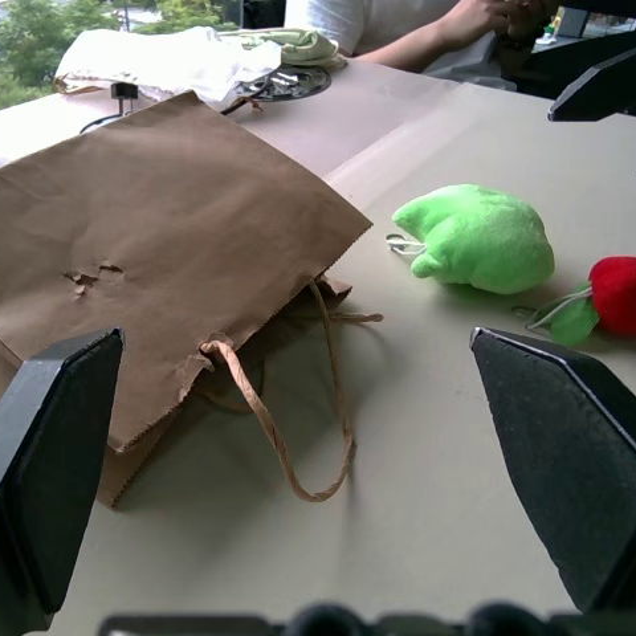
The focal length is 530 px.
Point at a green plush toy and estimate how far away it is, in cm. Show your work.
Position in the image: (482, 237)
Endpoints: (394, 221), (552, 252)
Apparent size = √((552 - 394)² + (252 - 221)²) = 161 px
True size ≈ 10.3 cm
Distance = focal length × true size / apparent size = 530 × 10.3 / 161 = 33.9 cm
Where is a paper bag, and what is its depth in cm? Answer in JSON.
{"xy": [164, 225], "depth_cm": 27.6}
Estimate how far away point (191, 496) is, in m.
0.23
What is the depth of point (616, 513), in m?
0.07
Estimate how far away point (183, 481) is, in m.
0.23
